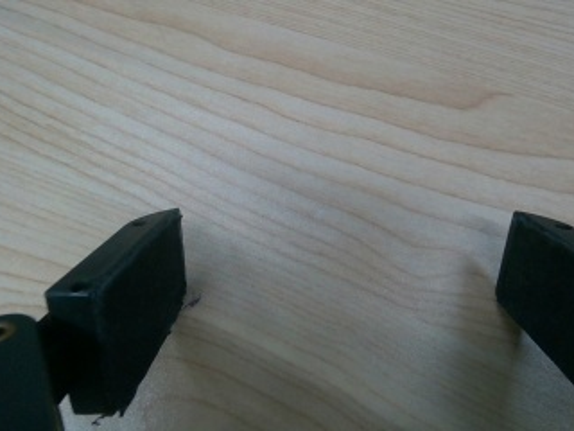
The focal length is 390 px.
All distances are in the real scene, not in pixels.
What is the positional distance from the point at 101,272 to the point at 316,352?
0.176 feet

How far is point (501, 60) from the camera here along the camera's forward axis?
0.450ft

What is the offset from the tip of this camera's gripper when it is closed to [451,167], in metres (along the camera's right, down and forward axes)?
(0.037, -0.021, 0.005)

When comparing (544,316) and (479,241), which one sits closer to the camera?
(544,316)

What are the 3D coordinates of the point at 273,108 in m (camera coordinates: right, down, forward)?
(-0.004, -0.036, 0.130)

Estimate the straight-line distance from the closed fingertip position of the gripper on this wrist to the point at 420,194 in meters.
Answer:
0.029

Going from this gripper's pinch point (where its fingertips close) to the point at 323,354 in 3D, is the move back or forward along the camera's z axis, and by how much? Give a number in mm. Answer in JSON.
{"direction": "back", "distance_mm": 18}

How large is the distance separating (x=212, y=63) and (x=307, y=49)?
3.5cm

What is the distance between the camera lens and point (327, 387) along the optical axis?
91 mm

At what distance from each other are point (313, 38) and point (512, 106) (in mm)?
74

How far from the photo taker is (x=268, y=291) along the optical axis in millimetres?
102

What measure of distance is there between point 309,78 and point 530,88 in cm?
7.6

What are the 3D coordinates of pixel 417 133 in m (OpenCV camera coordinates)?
(0.042, -0.026, 0.123)

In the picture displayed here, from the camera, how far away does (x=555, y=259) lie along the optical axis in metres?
0.071

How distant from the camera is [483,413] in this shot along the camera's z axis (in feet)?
0.285

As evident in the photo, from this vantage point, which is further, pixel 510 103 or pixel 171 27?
pixel 171 27

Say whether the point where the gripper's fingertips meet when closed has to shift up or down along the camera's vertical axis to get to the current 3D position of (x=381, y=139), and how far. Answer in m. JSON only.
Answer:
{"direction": "up", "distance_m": 0.031}

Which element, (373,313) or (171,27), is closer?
(373,313)

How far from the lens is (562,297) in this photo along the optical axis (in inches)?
2.74

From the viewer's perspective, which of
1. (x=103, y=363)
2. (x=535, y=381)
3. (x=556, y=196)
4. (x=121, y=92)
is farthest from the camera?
(x=121, y=92)

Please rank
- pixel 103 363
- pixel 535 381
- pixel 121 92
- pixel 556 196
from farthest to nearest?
pixel 121 92, pixel 556 196, pixel 535 381, pixel 103 363

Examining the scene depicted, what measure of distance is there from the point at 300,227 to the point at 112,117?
0.074 m

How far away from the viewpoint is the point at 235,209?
11.4 cm

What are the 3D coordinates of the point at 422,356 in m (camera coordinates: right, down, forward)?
(0.033, 0.034, 0.093)

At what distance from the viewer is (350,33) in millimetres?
146

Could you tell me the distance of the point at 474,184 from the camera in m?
0.114

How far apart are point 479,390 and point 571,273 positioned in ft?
0.124
